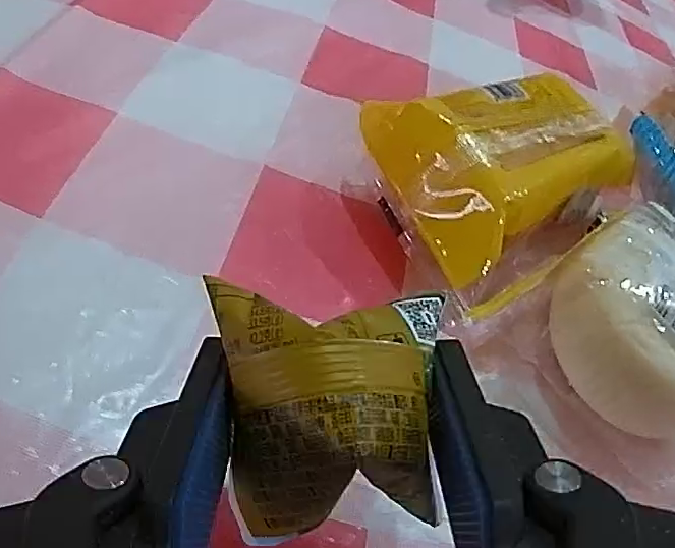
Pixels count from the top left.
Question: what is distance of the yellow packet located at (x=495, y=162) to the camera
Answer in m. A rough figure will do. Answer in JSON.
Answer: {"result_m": 0.18}

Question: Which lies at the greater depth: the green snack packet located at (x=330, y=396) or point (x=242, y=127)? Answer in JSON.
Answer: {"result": "point (x=242, y=127)"}

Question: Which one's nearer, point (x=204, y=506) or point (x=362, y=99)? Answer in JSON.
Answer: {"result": "point (x=204, y=506)"}

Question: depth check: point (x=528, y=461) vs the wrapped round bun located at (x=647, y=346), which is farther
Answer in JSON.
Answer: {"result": "wrapped round bun located at (x=647, y=346)"}

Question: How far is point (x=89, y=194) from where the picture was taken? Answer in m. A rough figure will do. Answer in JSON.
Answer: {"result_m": 0.18}

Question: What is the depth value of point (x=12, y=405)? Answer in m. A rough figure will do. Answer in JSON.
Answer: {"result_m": 0.13}

